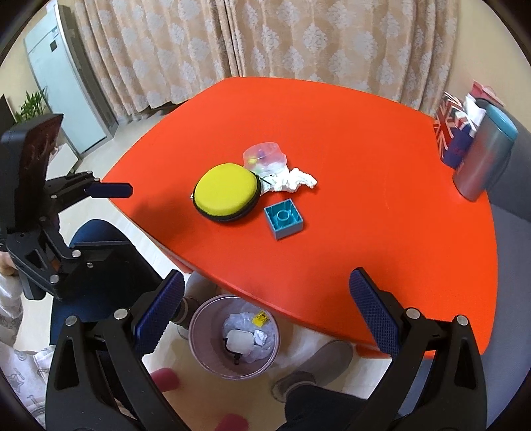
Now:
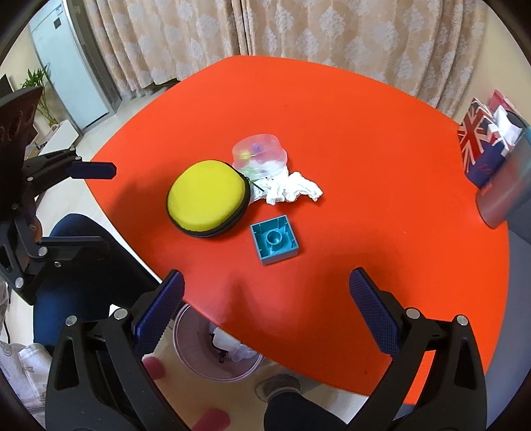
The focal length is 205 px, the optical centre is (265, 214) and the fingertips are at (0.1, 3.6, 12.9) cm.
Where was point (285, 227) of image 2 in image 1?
[291, 208]
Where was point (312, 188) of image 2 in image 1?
[309, 178]
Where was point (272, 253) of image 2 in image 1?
[282, 227]
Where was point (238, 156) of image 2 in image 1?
[247, 160]
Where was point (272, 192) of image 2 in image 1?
[278, 184]
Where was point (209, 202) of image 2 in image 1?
[230, 193]
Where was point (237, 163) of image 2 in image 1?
[247, 165]
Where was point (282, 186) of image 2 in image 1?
[285, 179]
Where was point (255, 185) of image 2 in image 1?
[264, 180]
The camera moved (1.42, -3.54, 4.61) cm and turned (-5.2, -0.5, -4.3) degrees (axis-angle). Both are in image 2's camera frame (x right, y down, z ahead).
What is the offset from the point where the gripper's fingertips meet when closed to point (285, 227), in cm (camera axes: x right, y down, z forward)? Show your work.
Match in image 1: (291, 208)
Lens distortion: small
With the camera's turn undone = (291, 208) rotated by (5.2, 0.5, 4.3) degrees = (294, 191)
Parallax in y = 191 - 227 = -36 px
Pixels from centre = 191 - 214 = -23 px
Depth = (focal length · move down - pixels from centre · move ahead) / parallax = (205 · (-3.54) - (-23) · 4.61) / (-36) = (-725.7 - (-106.03)) / (-36) = -619.67 / (-36) = 17.2 cm
Right of the camera = (x - centre x) · depth / focal length = (285 - 265) · 17.2 / 205 = 1.7 cm
Down from the camera = (y - centre y) · depth / focal length = (227 - 214) · 17.2 / 205 = 1.1 cm
Offset = (right, down, depth) - fingertips = (1.7, 1.1, 17.2) - (0.1, 3.6, 12.9) = (1.6, -2.5, 4.3) cm
Between the fingers? no
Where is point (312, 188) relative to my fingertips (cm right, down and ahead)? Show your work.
Match in image 1: (309, 178)
Lens distortion: small
With the camera's turn undone = (309, 178) rotated by (5.2, 0.5, 4.3) degrees = (315, 162)
Parallax in y = 162 - 188 = -26 px
Pixels from centre = 162 - 214 = -52 px
Depth = (focal length · move down - pixels from centre · move ahead) / parallax = (205 · (-3.54) - (-52) · 4.61) / (-26) = (-725.7 - (-239.72)) / (-26) = -485.98 / (-26) = 18.7 cm
Right of the camera ≈ 4.4 cm
Down from the camera ≈ -2.5 cm
Offset = (right, down, depth) - fingertips = (4.4, -2.5, 18.7) - (0.1, 3.6, 12.9) = (4.3, -6.1, 5.8) cm
Between the fingers? no
